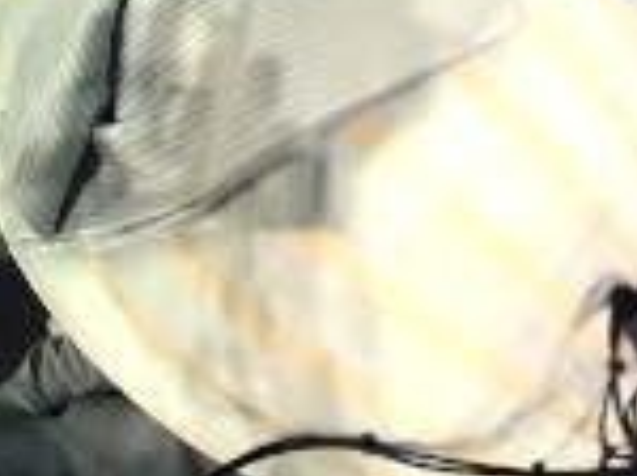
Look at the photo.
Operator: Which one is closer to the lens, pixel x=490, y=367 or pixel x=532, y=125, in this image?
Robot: That would be pixel x=532, y=125.
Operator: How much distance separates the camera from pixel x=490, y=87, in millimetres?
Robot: Roughly 155 mm from the viewpoint.
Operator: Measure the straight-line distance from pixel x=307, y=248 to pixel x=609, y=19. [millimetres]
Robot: Approximately 260 mm.
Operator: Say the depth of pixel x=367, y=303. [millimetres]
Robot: Its depth is about 196 mm.
